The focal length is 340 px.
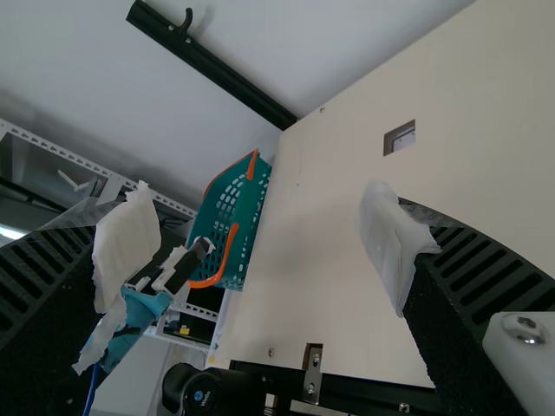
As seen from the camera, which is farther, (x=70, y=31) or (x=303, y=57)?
(x=70, y=31)

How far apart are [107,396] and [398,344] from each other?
2.58 m

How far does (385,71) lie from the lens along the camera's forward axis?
68.7 centimetres

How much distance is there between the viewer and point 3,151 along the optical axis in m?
1.20

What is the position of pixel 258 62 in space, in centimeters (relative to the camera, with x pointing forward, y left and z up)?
(83.2, 4.7, 35.5)

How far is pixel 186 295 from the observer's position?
4.432ft

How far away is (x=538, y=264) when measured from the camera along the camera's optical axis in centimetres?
33.6

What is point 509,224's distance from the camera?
1.227 feet

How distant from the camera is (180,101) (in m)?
1.02

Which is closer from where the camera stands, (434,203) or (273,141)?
(434,203)

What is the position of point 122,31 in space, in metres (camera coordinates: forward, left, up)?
(0.839, 0.387, 0.439)

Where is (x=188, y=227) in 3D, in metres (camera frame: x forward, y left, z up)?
(1.589, 0.417, -0.092)

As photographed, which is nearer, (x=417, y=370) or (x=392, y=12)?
(x=417, y=370)

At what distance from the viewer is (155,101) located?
3.413ft

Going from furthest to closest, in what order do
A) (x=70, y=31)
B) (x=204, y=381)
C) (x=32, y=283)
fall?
(x=70, y=31)
(x=204, y=381)
(x=32, y=283)

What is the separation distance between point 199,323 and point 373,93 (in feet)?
4.14

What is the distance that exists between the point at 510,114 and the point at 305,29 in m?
0.47

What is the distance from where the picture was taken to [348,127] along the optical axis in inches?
27.85

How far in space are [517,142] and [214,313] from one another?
4.164 feet

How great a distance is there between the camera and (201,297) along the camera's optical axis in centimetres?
141.5

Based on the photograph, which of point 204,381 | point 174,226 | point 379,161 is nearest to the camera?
point 204,381

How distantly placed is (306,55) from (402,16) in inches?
8.63

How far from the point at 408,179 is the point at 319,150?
0.28m
